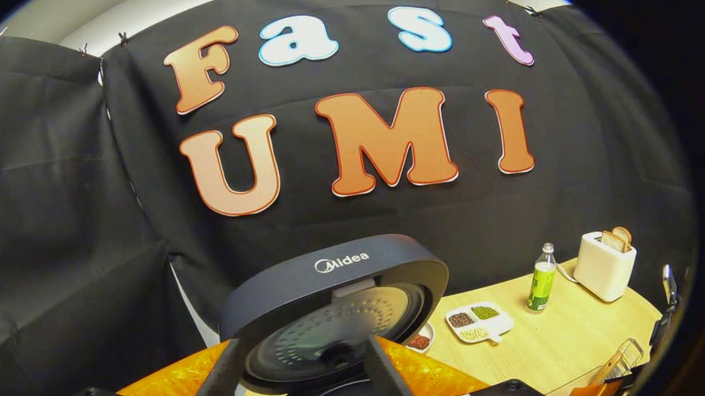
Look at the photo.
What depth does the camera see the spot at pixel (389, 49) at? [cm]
66cm.
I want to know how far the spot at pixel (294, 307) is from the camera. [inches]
6in.
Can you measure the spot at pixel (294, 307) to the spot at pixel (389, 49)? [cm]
78cm.
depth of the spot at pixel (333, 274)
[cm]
17cm.
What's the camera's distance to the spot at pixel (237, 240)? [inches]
30in.
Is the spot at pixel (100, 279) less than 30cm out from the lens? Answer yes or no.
No.
